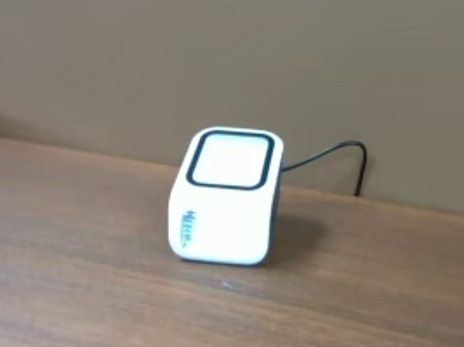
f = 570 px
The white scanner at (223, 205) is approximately 0.092 m in width.
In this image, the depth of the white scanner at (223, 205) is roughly 0.479 m.
